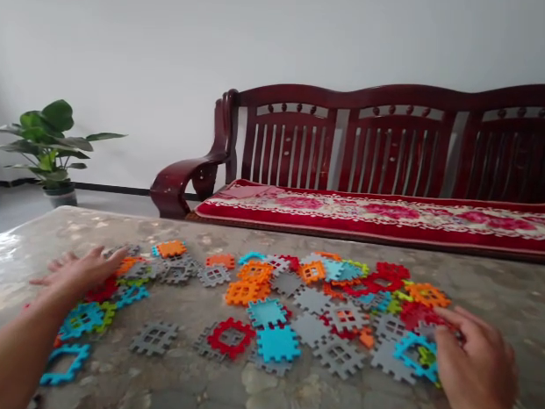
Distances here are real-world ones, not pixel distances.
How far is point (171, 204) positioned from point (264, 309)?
0.68m

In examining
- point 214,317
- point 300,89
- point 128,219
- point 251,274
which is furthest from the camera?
point 300,89

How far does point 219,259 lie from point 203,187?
0.73m

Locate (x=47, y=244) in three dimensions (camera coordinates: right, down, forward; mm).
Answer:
(-508, 118, 618)

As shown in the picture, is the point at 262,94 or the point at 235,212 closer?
the point at 235,212

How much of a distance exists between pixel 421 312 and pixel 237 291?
280mm

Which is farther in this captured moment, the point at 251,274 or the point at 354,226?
the point at 354,226

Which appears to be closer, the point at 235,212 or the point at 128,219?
the point at 128,219

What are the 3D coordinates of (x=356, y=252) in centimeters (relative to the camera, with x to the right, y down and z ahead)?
(17.7, 13.1, 61.2)

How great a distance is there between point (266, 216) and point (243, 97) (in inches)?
32.49

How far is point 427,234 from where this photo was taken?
90.1 cm

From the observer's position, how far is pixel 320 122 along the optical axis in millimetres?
1297

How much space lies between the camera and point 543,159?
3.985 feet

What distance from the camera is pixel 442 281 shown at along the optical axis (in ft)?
1.76

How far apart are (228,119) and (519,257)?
1.25 m

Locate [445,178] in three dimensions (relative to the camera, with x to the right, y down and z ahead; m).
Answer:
(0.788, -0.162, 1.292)

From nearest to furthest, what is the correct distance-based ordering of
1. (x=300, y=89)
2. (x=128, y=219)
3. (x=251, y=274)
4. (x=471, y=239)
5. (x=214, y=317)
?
(x=214, y=317), (x=251, y=274), (x=128, y=219), (x=471, y=239), (x=300, y=89)

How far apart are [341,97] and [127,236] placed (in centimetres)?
117.2

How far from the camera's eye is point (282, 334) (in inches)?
16.04

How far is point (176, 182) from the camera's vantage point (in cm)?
95.7

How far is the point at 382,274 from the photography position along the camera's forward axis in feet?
1.74

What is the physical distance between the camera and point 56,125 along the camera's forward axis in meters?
1.49

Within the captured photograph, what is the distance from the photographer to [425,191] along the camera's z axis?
1.32 m
